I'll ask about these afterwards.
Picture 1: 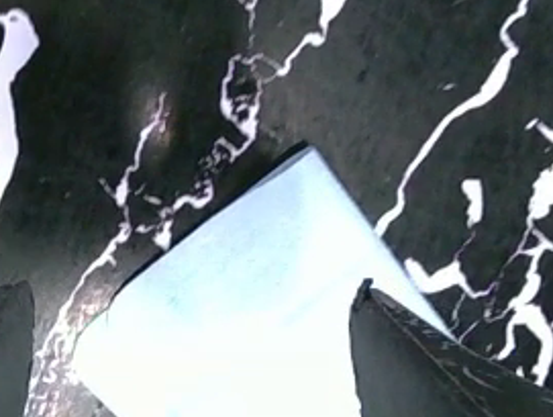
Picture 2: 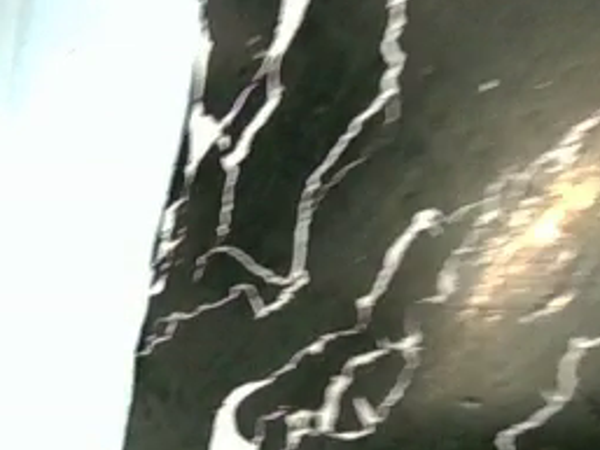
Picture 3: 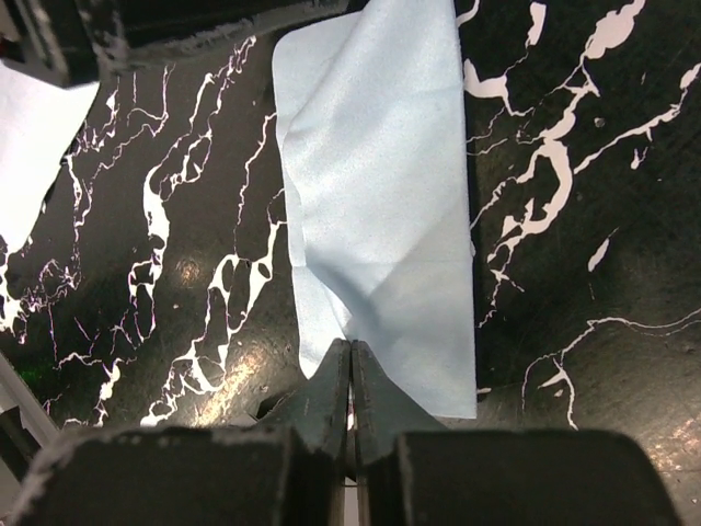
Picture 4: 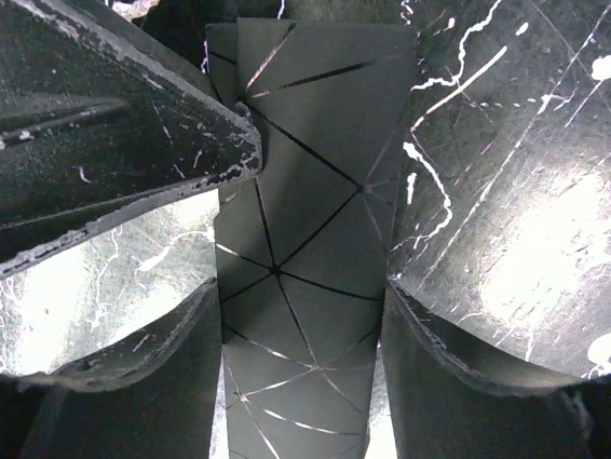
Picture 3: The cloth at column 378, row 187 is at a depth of 15cm.
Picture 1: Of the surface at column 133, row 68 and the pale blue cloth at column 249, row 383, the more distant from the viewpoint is the pale blue cloth at column 249, row 383.
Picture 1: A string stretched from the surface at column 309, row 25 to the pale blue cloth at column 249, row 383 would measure 8cm.
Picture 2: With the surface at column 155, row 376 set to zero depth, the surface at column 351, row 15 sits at -4cm.
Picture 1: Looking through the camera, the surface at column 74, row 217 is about 17cm away.
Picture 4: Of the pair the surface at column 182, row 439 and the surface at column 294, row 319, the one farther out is the surface at column 294, row 319.
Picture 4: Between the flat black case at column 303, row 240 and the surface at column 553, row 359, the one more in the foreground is the flat black case at column 303, row 240.
